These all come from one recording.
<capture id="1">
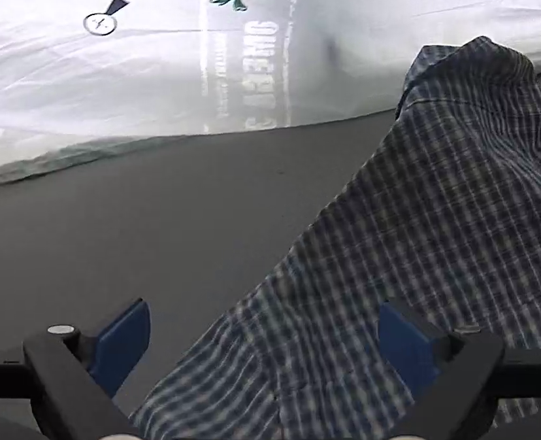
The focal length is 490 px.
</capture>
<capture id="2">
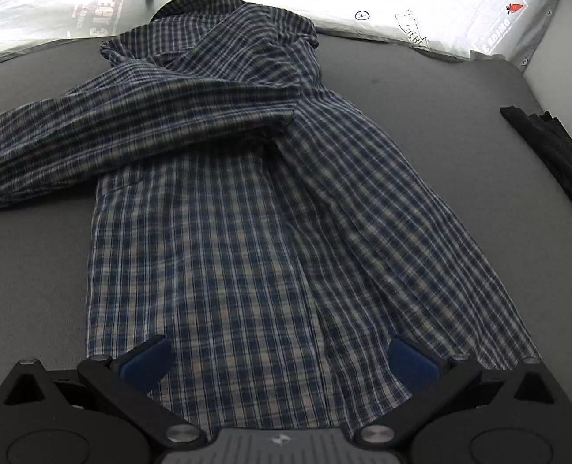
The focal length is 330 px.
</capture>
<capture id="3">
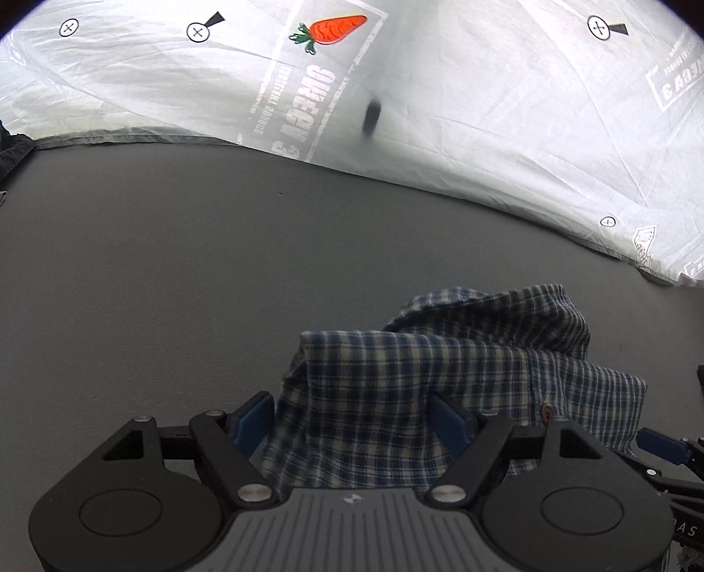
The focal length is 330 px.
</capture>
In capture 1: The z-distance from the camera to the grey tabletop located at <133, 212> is 38.3 centimetres.
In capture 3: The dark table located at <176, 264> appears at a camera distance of 24.5 centimetres.
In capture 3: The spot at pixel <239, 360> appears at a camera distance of 21.3 centimetres.
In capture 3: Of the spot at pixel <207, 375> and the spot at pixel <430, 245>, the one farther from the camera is the spot at pixel <430, 245>.
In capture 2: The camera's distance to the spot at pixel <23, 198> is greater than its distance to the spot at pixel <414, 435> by 14.5 centimetres.
